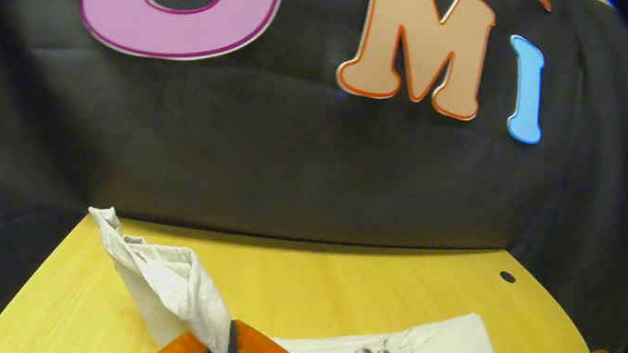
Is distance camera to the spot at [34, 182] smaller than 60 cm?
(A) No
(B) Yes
B
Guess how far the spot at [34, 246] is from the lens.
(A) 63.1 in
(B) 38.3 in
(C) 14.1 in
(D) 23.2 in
C
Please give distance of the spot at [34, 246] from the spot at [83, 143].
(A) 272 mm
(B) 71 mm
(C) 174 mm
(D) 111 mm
A
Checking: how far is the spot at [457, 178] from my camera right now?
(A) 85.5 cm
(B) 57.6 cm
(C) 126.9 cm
B
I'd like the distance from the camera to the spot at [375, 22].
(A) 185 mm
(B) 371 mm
B
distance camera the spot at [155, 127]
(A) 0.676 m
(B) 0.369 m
B
